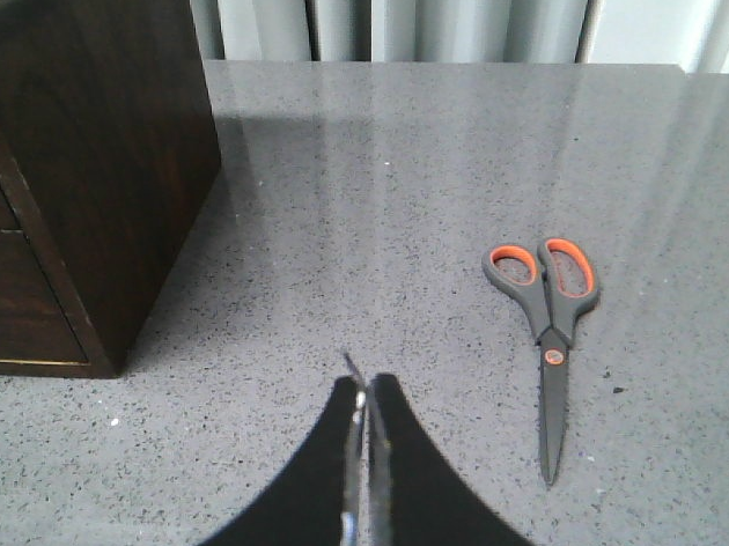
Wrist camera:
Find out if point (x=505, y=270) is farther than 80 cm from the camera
No.
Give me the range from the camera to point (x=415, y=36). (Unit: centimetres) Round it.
71 cm.
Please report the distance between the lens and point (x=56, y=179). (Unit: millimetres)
272 mm.
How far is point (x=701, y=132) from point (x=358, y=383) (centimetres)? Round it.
57 cm.
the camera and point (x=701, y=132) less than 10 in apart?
No.
